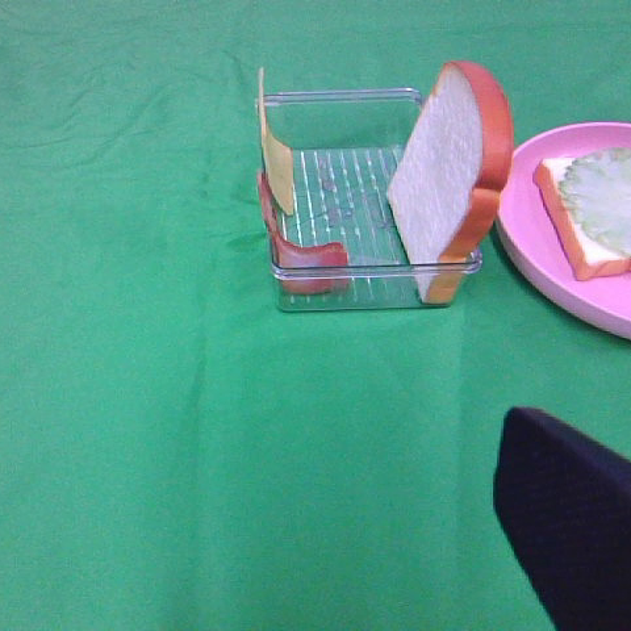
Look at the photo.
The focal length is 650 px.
How far is the round pink plate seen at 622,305 from the end effector fingertips? Reply in plain English. Answer: That's about 0.412 m.
how far left-right is the bread slice seen at 443,193 relative to the hand
Reply in plain English. Answer: Approximately 0.134 m to the right.
How far past the fingertips, in the pointing direction, is the bread slice seen at 443,193? Reply in plain English. Answer: 0.301 m in the pointing direction.
